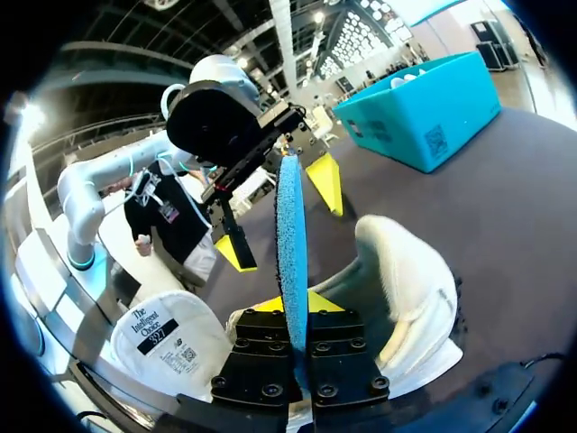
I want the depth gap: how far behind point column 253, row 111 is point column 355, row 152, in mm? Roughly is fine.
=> 360 millimetres
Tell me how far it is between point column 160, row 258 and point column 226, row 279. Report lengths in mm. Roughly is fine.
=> 2935 millimetres
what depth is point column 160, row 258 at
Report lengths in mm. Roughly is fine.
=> 2445 millimetres
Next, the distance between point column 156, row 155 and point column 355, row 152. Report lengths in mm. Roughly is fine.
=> 658 millimetres
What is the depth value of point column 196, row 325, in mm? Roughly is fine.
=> 97 millimetres
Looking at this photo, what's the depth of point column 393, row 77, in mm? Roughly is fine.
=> 433 millimetres
